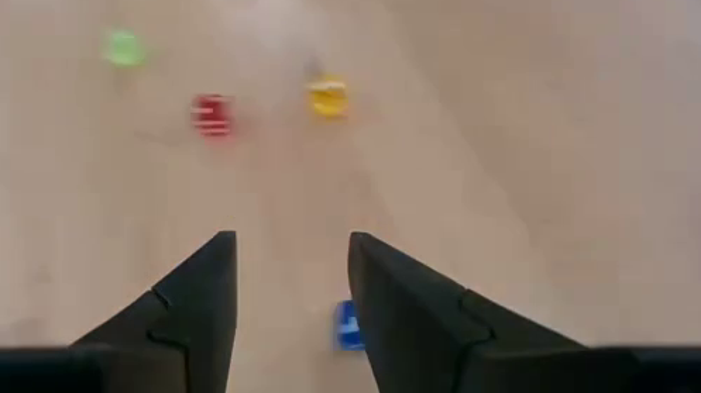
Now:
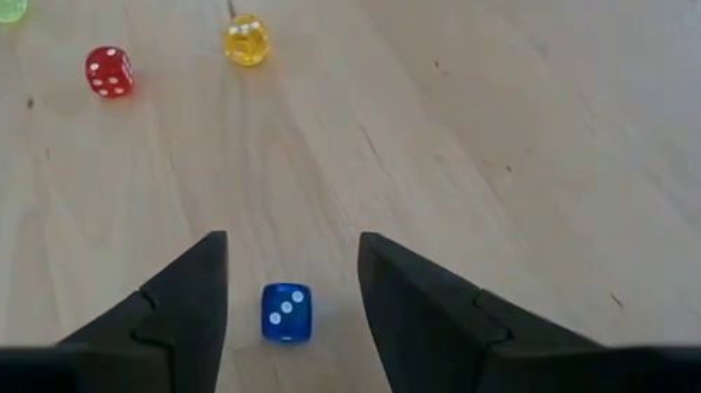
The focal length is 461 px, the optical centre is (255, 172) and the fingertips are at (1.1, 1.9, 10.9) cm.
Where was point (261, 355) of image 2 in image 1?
[333, 359]
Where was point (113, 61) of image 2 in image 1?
[222, 107]
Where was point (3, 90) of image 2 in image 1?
[123, 125]
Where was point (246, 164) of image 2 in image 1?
[325, 200]
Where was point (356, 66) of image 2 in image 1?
[420, 124]
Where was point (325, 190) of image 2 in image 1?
[389, 226]
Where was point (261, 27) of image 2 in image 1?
[343, 87]
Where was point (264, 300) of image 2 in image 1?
[336, 314]
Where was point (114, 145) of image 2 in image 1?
[216, 177]
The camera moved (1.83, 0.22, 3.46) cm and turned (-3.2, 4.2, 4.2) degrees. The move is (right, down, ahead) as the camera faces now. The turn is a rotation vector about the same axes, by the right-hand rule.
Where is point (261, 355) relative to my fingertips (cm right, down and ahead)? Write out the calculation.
Match in image 1: (333, 359)
Lens distortion: small
Corrected for the turn = (333, 359) rotated by (3.2, -4.2, -4.2) degrees = (310, 323)
Parallax in x = 310 - 261 = 49 px
Pixels from centre = 310 - 255 = 55 px
Depth = (focal length * move right - pixels from centre * move ahead) / parallax = (461 * 1.83 - 55 * 3.46) / 49 = (843.63 - 190.3) / 49 = 653.33 / 49 = 13.3 cm
Right of the camera = (x - centre x) * depth / focal length = (261 - 255) * 13.3 / 461 = 0.2 cm
Down from the camera = (y - centre y) * depth / focal length = (355 - 172) * 13.3 / 461 = 5.3 cm
Offset = (right, down, depth) - fingertips = (0.2, 5.3, 13.3) - (1.1, 1.9, 10.9) = (-0.9, 3.4, 2.4) cm
Would the fingertips close on that exact spot? no
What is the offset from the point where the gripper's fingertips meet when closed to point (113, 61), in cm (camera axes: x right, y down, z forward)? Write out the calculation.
Match in image 1: (222, 107)
Lens distortion: small
Corrected for the turn = (222, 107) rotated by (3.2, -4.2, -4.2) degrees = (182, 84)
Parallax in x = 182 - 113 = 69 px
Pixels from centre = 182 - 255 = -73 px
Depth = (focal length * move right - pixels from centre * move ahead) / parallax = (461 * 1.83 - (-73) * 3.46) / 69 = (843.63 - (-252.58)) / 69 = 1096.21 / 69 = 15.9 cm
Right of the camera = (x - centre x) * depth / focal length = (113 - 255) * 15.9 / 461 = -4.9 cm
Down from the camera = (y - centre y) * depth / focal length = (61 - 172) * 15.9 / 461 = -3.8 cm
Offset = (right, down, depth) - fingertips = (-4.9, -3.8, 15.9) - (1.1, 1.9, 10.9) = (-6.0, -5.7, 5.0) cm
Would the fingertips close on that exact spot? no
